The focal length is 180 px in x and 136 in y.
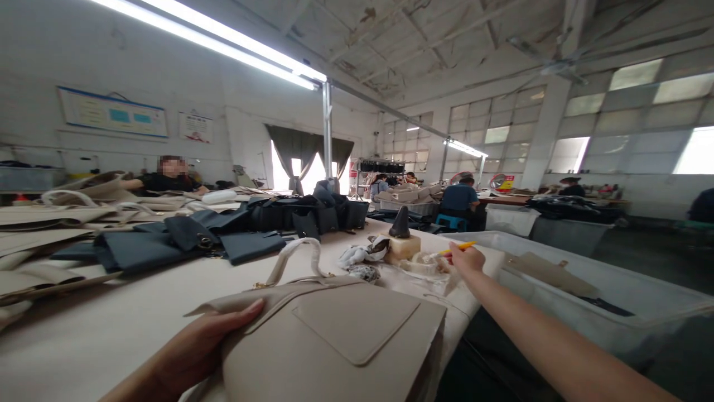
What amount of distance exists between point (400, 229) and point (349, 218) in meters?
0.417

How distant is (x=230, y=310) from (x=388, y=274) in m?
0.395

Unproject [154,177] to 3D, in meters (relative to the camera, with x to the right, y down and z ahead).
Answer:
(-2.194, -0.354, 1.898)

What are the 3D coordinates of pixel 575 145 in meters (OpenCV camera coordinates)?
(9.064, -3.213, 7.502)

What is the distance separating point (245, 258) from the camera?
22.52 inches

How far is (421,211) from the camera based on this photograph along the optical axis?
321.1cm

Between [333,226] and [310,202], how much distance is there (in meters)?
0.191

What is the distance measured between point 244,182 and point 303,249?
5033 millimetres

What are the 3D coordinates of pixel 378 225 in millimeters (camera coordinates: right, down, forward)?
(105, 176, 1042)

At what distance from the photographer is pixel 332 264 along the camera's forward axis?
0.580 meters

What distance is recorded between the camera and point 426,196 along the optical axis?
3151mm

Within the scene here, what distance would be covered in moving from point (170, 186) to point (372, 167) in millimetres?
5709

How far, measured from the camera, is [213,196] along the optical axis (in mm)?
1415

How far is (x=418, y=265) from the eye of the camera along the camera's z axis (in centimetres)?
50.3

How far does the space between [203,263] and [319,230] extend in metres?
0.411

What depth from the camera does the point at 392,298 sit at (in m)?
0.289

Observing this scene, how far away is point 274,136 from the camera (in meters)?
6.430

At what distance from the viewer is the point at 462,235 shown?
3.726 ft
